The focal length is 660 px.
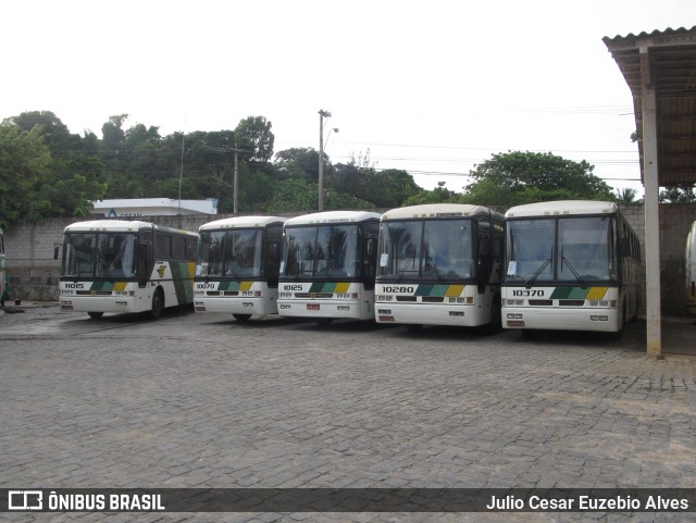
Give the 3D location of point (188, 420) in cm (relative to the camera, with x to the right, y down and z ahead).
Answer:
(-163, 163, 673)

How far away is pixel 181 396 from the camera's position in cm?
798

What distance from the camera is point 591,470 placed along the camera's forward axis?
507 centimetres

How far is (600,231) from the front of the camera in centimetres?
1276

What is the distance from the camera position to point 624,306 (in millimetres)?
14008

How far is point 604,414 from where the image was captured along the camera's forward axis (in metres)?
6.93

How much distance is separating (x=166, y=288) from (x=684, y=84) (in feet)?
49.5

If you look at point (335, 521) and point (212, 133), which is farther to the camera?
point (212, 133)

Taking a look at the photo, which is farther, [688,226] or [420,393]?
[688,226]

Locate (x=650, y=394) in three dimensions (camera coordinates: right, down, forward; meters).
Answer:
(3.71, 1.62, 8.04)

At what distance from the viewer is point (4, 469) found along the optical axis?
512 centimetres

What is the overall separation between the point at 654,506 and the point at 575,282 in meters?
8.61

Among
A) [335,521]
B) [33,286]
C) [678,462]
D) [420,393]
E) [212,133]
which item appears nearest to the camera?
[335,521]

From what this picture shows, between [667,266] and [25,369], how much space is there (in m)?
19.4

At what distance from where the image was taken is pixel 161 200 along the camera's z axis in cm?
6712

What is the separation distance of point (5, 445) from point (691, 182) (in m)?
21.7

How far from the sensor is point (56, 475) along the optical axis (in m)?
4.98

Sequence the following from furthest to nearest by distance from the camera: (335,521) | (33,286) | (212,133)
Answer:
(212,133)
(33,286)
(335,521)

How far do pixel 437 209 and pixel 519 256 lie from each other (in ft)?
6.91

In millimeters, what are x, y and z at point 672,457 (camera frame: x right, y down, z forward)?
(2679, 1616, 5418)

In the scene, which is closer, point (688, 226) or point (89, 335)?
point (89, 335)

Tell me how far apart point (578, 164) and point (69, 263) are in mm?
51224

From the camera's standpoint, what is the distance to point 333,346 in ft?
41.9
